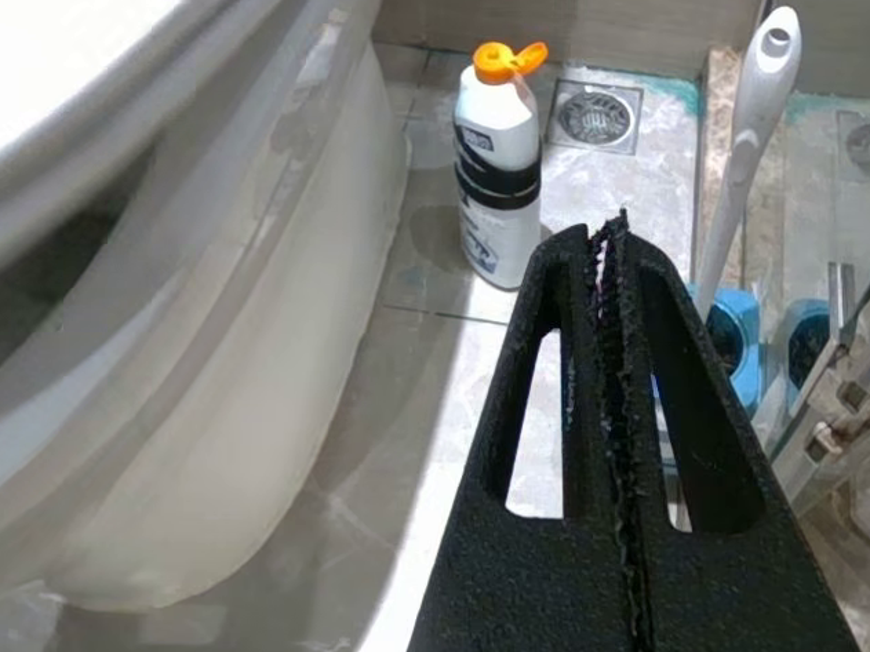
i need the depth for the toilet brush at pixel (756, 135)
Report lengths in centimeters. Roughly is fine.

about 45 centimeters

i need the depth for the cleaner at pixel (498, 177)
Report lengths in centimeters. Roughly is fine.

about 71 centimeters

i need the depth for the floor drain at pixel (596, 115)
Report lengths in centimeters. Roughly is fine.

about 96 centimeters

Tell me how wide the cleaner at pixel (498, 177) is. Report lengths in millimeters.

about 70 millimeters

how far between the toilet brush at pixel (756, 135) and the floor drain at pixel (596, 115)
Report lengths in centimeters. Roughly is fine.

about 52 centimeters

